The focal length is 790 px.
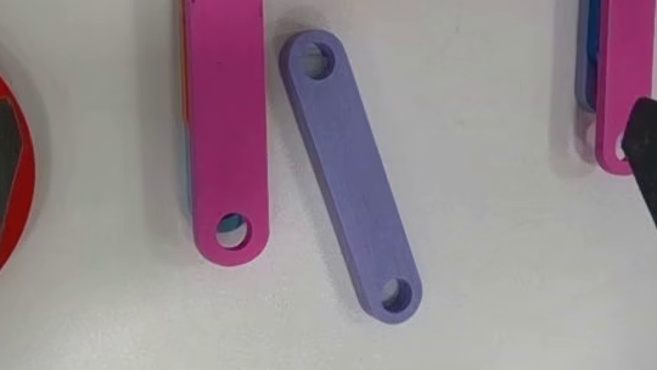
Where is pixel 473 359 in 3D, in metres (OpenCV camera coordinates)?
(0.045, 0.055, 0.253)

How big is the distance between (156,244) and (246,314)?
0.033 meters

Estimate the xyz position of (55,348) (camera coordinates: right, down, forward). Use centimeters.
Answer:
(-6.9, 4.1, 19.5)

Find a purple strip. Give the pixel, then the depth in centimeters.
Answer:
[348, 177], 21.9 centimeters

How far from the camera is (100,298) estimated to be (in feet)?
0.652

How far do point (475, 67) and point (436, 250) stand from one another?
0.057m

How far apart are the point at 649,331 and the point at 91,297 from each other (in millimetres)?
194

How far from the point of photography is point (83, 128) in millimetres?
193

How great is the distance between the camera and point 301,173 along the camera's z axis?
221 millimetres

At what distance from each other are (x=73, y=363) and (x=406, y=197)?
0.105 meters

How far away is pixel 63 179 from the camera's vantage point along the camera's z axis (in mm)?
192

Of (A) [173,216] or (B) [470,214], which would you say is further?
(B) [470,214]

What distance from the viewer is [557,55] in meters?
0.256

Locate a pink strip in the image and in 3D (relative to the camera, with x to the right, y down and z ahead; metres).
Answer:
(222, 4), at (-0.027, -0.045, 0.194)

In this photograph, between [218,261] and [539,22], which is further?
[539,22]

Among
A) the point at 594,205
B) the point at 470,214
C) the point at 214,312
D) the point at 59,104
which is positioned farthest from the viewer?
the point at 594,205

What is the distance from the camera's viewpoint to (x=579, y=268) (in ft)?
0.881

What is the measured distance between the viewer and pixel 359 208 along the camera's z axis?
0.222 metres

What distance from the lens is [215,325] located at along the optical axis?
213 millimetres
